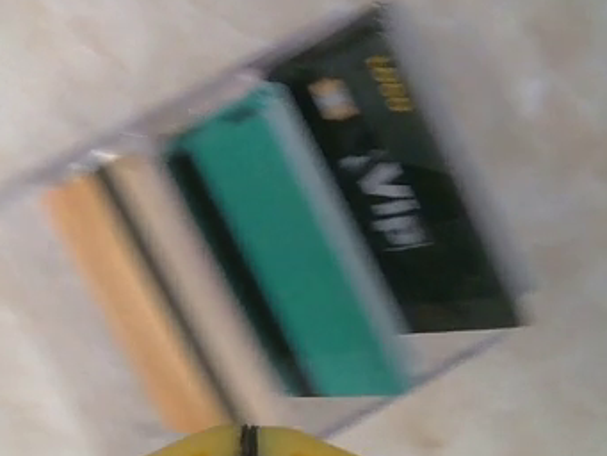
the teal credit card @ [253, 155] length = 9 cm.
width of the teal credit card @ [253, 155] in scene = 3 cm.
